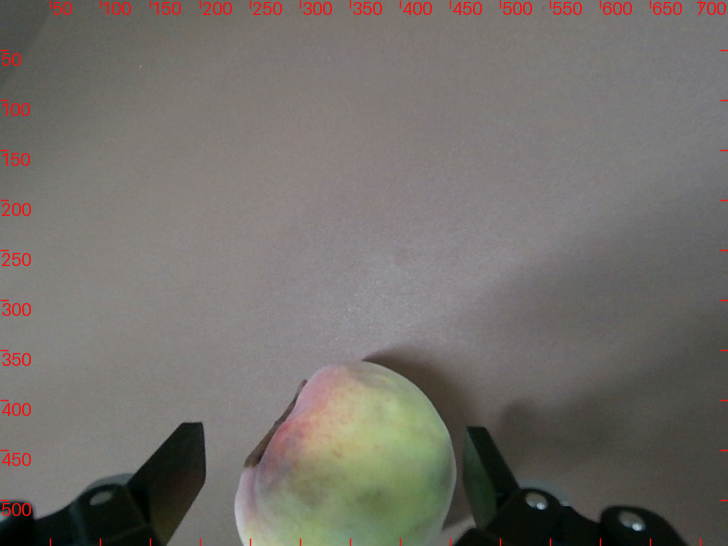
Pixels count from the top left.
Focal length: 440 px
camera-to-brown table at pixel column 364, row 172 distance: 8.1 inches
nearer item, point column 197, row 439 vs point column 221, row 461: Point column 197, row 439
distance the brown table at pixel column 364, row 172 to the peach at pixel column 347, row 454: 4.9 inches
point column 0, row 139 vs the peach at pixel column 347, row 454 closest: The peach at pixel column 347, row 454
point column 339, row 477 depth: 5.2 inches
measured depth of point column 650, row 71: 6.5 inches
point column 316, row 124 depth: 8.5 inches
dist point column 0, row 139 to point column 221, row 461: 10.7 inches
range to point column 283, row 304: 8.6 inches
